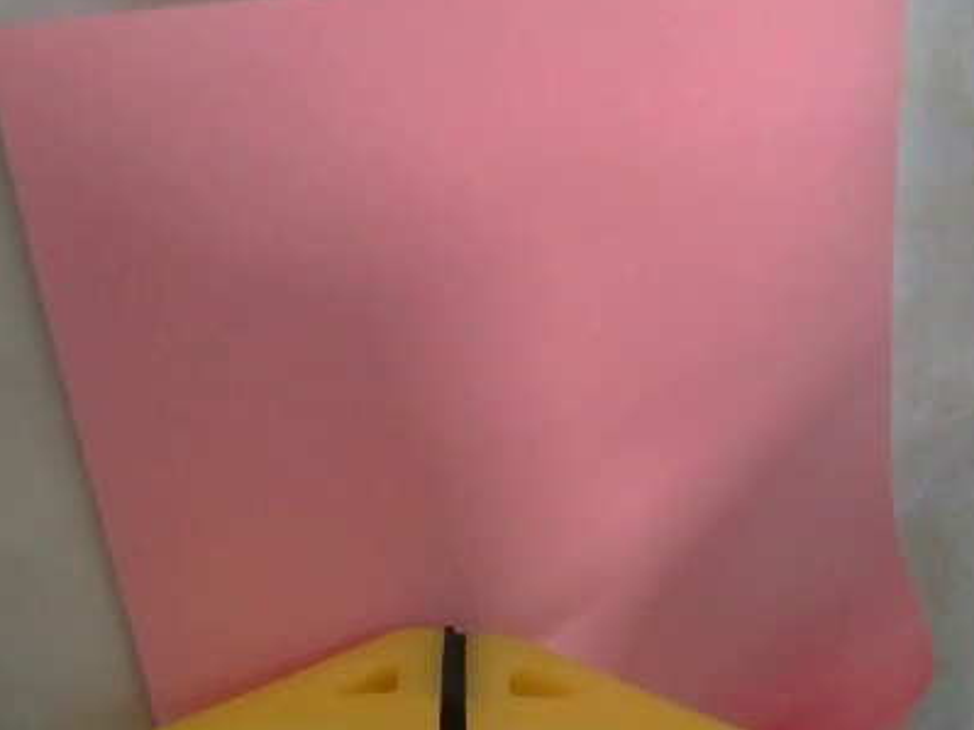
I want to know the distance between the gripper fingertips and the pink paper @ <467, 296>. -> Distance is 1.5 in.
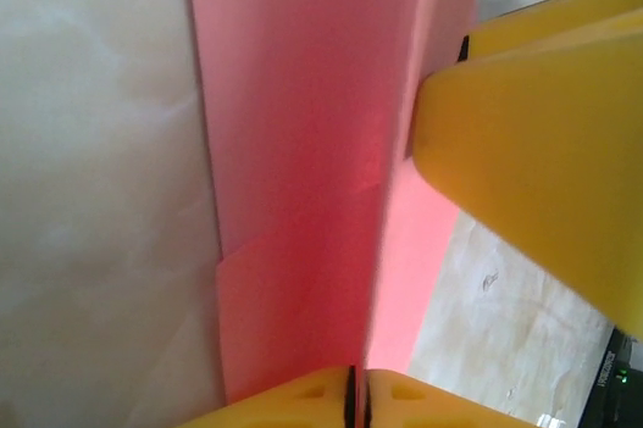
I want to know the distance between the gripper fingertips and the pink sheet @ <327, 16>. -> Distance is 2.7 in.
